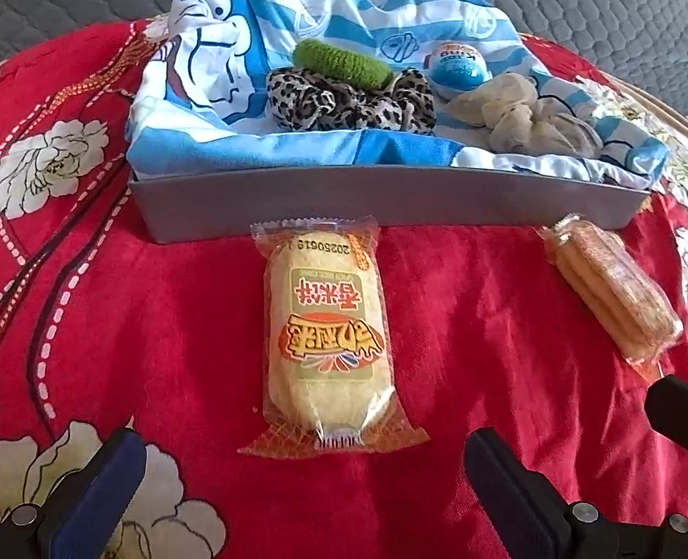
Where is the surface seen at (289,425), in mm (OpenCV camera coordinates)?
(-16, 44, 111)

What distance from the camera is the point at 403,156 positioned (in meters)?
0.162

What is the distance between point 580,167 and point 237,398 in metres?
0.205

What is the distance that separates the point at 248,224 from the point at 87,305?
0.263ft

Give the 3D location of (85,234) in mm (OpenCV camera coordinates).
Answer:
(-124, -25, 157)

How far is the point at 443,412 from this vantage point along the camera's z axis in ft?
0.434

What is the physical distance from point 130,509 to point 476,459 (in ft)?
0.372

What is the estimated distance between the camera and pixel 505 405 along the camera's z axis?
0.440 feet

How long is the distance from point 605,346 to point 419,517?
11.9cm

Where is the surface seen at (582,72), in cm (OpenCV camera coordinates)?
(31.9, -28.1, 38.6)

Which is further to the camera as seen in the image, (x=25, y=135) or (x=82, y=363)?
(x=25, y=135)

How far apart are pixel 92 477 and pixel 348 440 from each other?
0.074 m

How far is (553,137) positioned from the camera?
0.186 m

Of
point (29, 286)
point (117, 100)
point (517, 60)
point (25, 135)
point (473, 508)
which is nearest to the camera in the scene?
point (473, 508)

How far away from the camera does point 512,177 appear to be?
6.66 inches

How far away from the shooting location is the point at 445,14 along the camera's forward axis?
0.267 metres

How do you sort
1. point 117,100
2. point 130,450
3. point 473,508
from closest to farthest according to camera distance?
point 130,450
point 473,508
point 117,100

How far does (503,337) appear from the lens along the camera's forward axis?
6.01 inches

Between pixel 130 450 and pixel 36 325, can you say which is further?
pixel 36 325

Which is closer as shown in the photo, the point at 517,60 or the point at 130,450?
the point at 130,450

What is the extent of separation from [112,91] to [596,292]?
1.100 ft

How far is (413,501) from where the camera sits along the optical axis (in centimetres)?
11.3

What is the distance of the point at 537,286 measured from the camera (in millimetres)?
173
